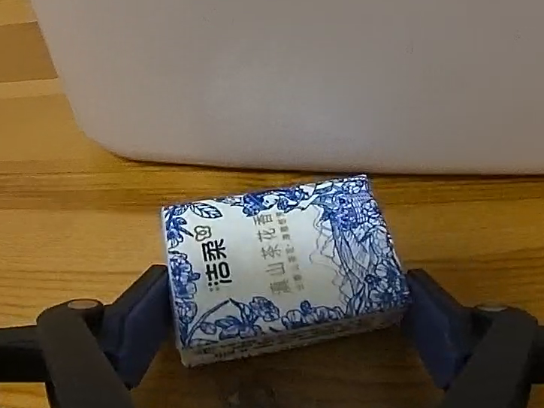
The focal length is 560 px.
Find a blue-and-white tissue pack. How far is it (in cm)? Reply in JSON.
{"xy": [298, 264], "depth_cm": 14.3}
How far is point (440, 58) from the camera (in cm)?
14.1
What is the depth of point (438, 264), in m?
0.175
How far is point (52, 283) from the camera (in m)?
0.165
